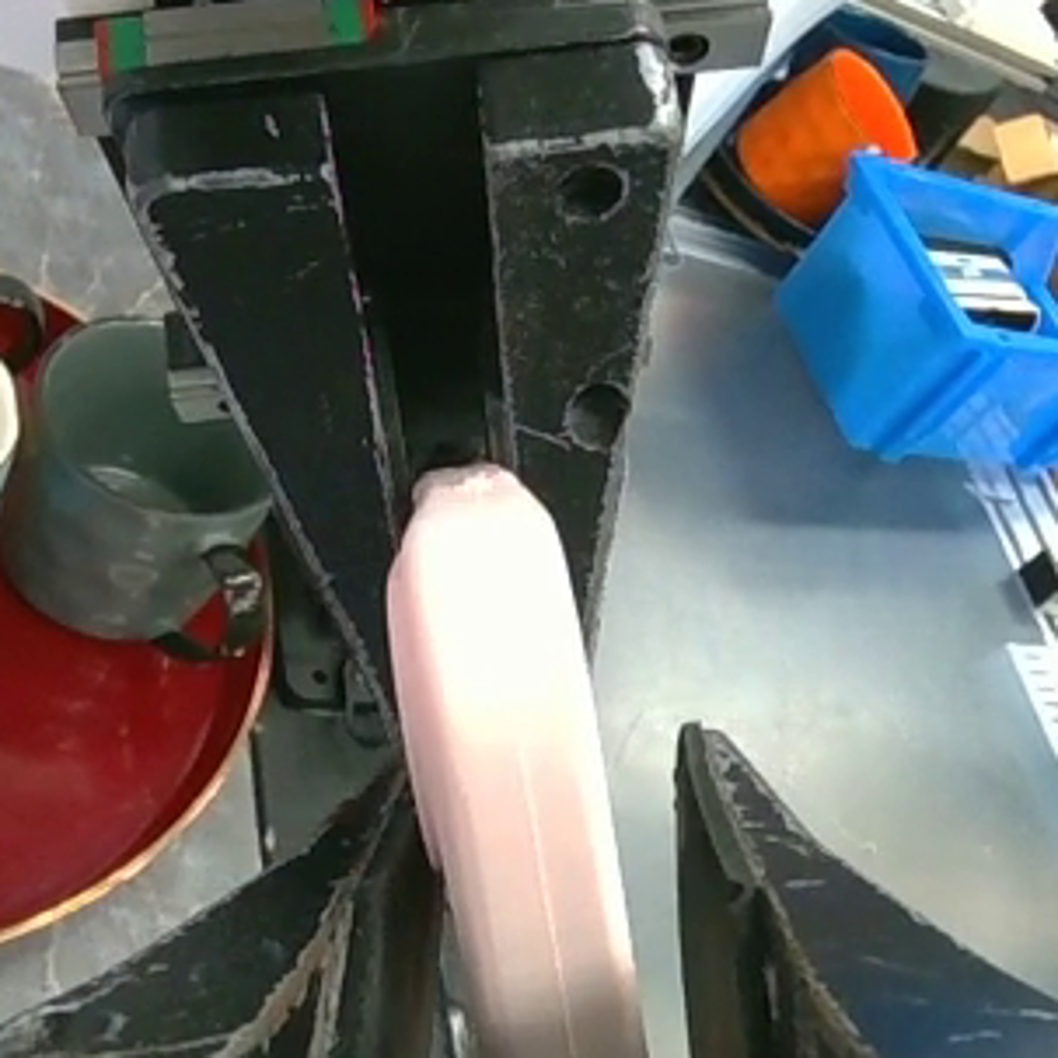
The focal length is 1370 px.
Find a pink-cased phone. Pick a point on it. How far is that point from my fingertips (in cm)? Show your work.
Where the fingertips would meet: at (560, 752), depth ≈ 14.9 cm
Pink-cased phone: at (490, 647), depth ≈ 10.1 cm
Forward = object depth − fingertip depth = 10.1 − 14.9 = -4.8 cm
Right of the fingertips ≈ -0.5 cm
Down from the fingertips ≈ -1.4 cm
Distance = √(forward² + right² + down²) = √((-4.8)² + (-0.5)² + (-1.4)²) = 5.0 cm
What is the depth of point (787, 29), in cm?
46.3
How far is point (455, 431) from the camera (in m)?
0.198
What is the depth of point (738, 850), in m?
0.104
